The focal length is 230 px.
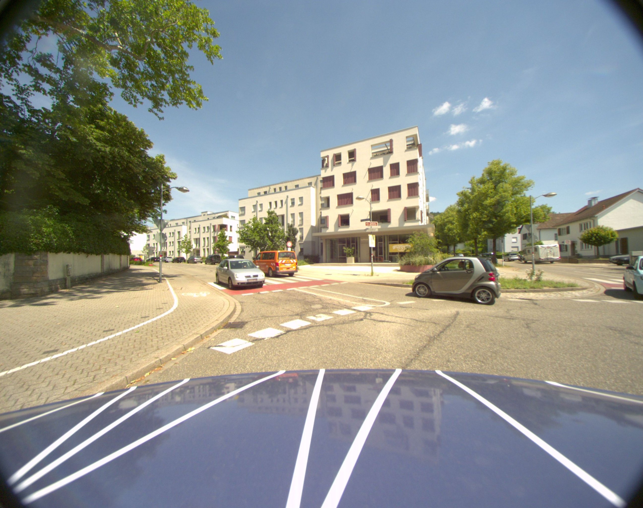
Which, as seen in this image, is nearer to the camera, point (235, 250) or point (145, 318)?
point (145, 318)

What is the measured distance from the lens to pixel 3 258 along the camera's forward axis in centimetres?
806

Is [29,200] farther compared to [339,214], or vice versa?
[339,214]

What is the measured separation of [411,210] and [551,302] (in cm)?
2228

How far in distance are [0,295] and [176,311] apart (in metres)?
7.01

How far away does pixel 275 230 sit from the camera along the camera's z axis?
25.8 metres

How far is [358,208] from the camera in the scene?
30144 millimetres

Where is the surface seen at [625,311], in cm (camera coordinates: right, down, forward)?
(911, 164, 679)

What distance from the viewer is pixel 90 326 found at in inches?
216

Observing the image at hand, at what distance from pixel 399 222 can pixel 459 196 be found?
20.7 metres

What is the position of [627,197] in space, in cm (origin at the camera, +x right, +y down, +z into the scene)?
(4342, -843, 3218)

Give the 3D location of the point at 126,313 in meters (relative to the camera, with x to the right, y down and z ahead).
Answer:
(-5.93, 1.72, 6.82)

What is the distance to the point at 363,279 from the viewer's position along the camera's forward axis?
603 inches

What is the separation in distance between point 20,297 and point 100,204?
29.2ft

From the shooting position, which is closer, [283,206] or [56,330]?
[56,330]

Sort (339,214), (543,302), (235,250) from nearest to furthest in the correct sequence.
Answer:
(543,302)
(339,214)
(235,250)

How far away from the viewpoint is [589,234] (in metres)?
29.0

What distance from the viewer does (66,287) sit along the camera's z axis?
10155 millimetres

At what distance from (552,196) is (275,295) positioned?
64.6 feet

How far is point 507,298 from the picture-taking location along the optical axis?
664cm

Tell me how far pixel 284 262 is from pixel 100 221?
34.4 ft

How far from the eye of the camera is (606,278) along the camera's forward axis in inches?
580

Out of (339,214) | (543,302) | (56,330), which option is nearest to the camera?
(56,330)
